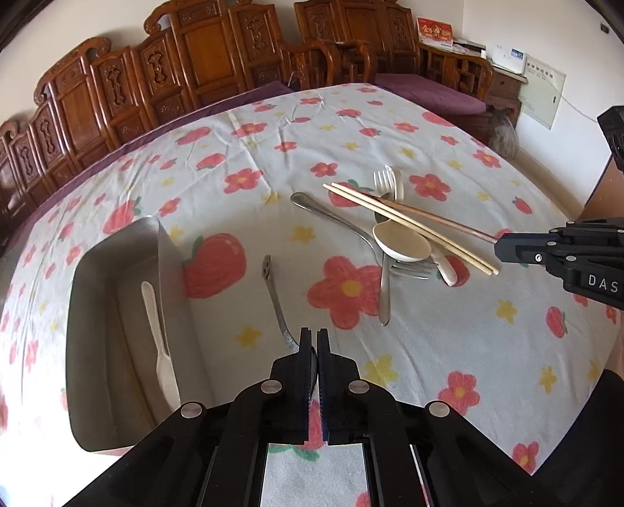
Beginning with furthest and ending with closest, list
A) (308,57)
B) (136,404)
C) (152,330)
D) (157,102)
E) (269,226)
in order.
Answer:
(157,102) > (308,57) > (269,226) > (152,330) > (136,404)

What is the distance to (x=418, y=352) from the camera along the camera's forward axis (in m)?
0.172

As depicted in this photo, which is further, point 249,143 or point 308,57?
point 308,57

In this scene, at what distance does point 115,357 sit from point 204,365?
0.108 meters

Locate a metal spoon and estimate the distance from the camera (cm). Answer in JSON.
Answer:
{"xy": [336, 218], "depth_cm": 26.4}

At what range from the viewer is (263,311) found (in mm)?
206

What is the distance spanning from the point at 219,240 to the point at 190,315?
0.297 ft

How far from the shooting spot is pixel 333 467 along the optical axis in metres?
0.126

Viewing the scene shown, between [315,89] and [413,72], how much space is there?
1.049 metres

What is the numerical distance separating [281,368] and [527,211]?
370mm

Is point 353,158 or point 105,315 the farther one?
point 353,158

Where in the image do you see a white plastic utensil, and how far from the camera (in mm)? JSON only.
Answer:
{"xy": [158, 335], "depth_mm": 192}

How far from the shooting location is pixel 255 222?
0.896 ft

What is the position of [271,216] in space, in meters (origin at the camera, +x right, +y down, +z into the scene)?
(-0.044, -0.041, 0.277)

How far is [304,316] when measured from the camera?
20.0cm

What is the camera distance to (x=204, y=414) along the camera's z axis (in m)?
0.062

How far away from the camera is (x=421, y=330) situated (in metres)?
0.183

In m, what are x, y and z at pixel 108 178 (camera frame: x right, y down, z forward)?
(-0.461, -0.182, 0.432)

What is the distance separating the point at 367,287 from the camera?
0.212 metres

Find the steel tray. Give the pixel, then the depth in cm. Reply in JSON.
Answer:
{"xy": [160, 256], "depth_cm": 18.5}
